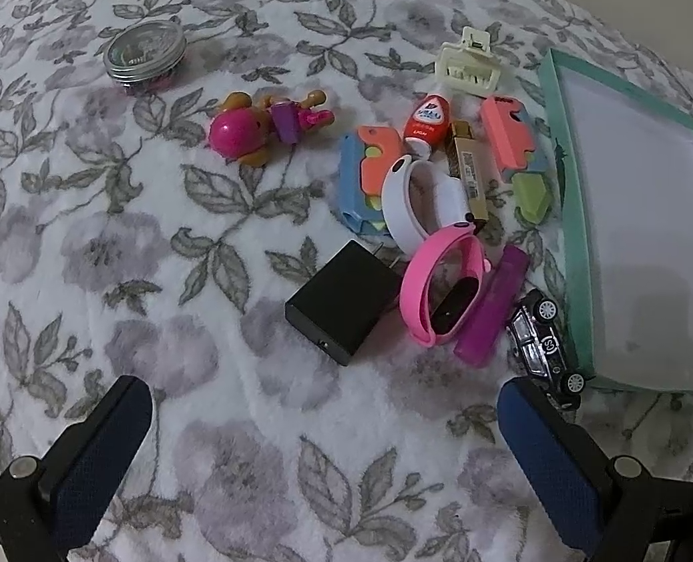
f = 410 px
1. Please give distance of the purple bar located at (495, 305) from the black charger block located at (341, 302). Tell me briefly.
Roughly 93 millimetres in a straight line.
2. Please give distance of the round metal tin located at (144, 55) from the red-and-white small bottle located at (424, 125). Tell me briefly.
Roughly 220 millimetres in a straight line.
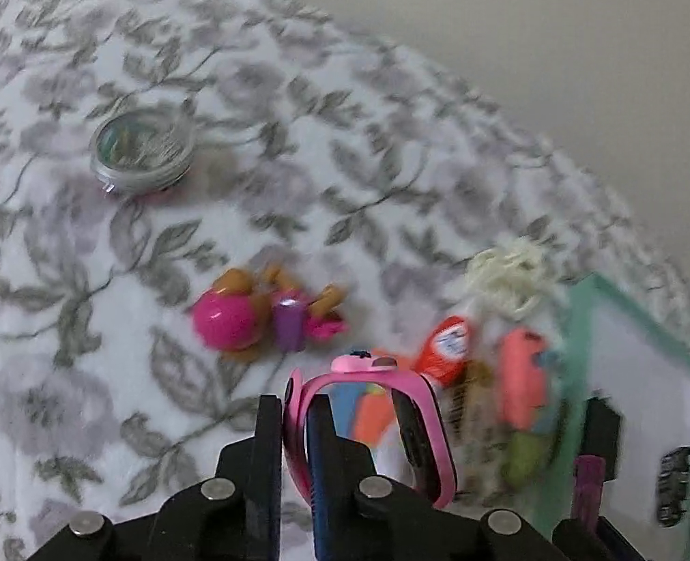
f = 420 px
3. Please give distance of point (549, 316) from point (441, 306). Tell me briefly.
Roughly 106 millimetres in a straight line.
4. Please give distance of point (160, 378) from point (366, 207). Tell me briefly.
Roughly 182 millimetres in a straight line.
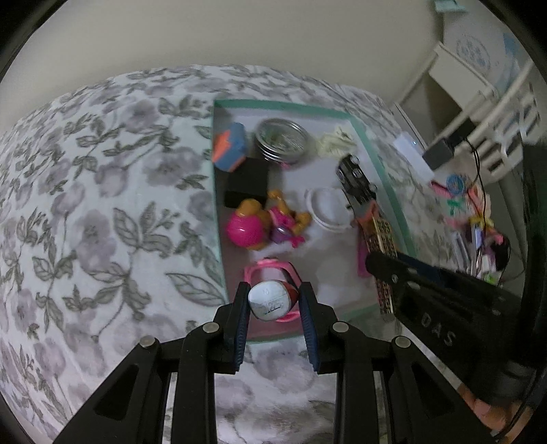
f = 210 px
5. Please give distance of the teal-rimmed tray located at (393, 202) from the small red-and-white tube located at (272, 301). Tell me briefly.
Roughly 237 millimetres in a straight line.
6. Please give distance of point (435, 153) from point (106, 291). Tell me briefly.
Roughly 550 millimetres in a straight line.
